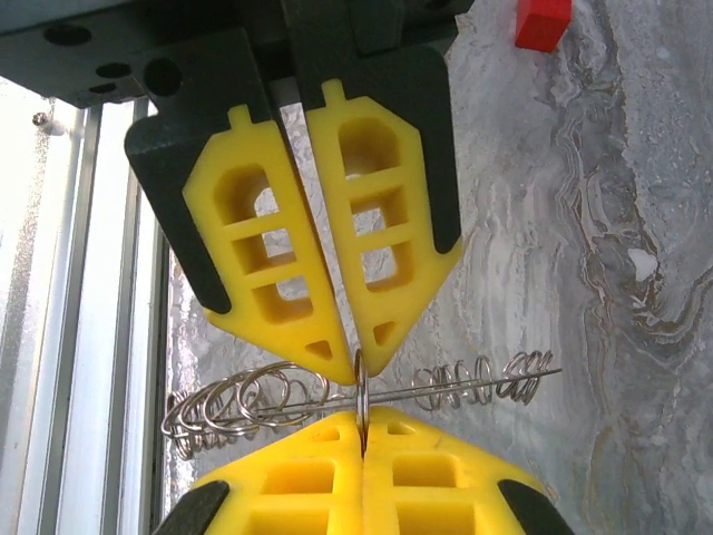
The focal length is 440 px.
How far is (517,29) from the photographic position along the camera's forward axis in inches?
12.63

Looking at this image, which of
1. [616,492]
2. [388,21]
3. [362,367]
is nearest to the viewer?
[388,21]

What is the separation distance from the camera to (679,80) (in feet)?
1.055

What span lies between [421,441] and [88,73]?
0.090 meters

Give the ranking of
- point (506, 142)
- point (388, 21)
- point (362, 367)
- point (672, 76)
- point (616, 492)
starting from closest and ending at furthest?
point (388, 21)
point (362, 367)
point (616, 492)
point (506, 142)
point (672, 76)

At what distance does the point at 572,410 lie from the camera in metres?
0.241

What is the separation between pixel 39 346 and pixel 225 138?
0.759 feet

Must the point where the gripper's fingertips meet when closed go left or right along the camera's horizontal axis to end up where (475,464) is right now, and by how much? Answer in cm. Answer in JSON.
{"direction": "right", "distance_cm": 1.7}

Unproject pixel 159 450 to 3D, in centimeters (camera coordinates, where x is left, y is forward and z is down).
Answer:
(10.3, 22.5, 9.5)

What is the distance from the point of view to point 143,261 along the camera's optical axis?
0.842 feet

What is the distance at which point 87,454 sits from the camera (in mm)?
222

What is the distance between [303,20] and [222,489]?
7.3 centimetres

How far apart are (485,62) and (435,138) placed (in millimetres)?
279

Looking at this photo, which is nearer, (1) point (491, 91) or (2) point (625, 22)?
(1) point (491, 91)

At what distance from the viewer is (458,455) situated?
70mm

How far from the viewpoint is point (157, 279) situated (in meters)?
0.253

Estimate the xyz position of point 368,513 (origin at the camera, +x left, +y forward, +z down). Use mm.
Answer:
(-1, 56, 32)

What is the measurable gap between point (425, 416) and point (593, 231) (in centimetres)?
16.0

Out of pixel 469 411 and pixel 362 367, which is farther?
pixel 469 411

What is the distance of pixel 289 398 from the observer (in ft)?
0.767

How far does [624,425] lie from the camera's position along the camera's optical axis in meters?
0.240

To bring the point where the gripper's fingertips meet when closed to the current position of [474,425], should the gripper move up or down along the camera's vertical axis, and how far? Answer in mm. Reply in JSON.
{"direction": "down", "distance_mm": 50}

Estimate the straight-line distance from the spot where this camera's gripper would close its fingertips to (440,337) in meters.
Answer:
0.164

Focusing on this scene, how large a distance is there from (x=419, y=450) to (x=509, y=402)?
189 mm

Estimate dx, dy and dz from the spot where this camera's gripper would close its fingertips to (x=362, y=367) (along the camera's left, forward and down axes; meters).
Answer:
(0.000, 0.007, -0.013)

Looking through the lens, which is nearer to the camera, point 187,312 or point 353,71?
point 353,71

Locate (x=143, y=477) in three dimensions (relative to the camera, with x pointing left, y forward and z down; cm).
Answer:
(10.9, 21.9, 10.7)
